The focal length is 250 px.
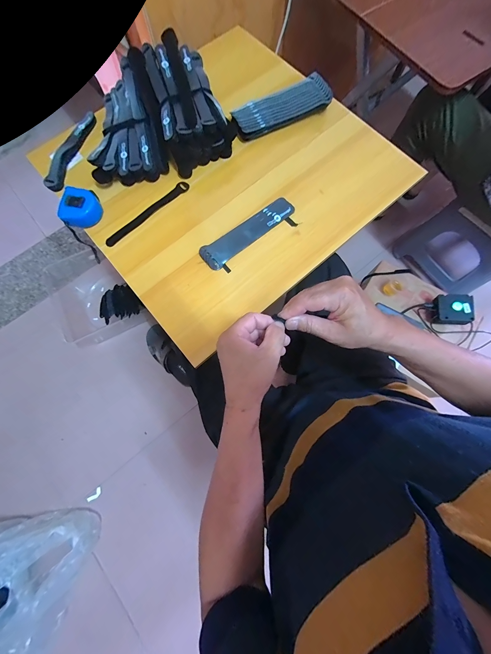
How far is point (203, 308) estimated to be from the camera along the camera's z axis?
0.45m

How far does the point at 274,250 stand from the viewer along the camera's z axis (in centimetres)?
48.1

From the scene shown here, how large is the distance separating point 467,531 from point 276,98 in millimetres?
699

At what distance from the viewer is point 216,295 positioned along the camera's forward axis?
460 mm

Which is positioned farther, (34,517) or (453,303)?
(34,517)

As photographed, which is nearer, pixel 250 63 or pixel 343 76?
pixel 250 63

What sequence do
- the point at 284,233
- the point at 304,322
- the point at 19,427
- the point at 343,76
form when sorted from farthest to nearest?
the point at 19,427 > the point at 343,76 > the point at 284,233 > the point at 304,322

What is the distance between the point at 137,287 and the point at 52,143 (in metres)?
0.39

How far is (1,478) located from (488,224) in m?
1.67

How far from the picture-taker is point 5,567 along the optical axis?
0.68 metres

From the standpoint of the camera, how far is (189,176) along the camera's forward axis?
521 millimetres

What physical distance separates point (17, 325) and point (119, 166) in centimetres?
82.3

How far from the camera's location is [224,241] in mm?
481

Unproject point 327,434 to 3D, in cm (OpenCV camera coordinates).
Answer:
(11.2, 14.7, 34.7)

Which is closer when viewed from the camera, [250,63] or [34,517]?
[250,63]

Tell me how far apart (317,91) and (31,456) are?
132.6cm

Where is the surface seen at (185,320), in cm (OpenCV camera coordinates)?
(-10.6, -1.1, 44.6)

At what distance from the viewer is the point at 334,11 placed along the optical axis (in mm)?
649

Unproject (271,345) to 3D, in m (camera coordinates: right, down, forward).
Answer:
(0.031, 0.022, 0.294)

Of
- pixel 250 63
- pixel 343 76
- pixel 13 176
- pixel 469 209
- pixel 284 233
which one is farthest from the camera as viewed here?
pixel 13 176

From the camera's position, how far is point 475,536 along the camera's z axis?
0.531ft

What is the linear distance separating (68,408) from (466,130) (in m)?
1.43

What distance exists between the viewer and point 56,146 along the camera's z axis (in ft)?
1.79
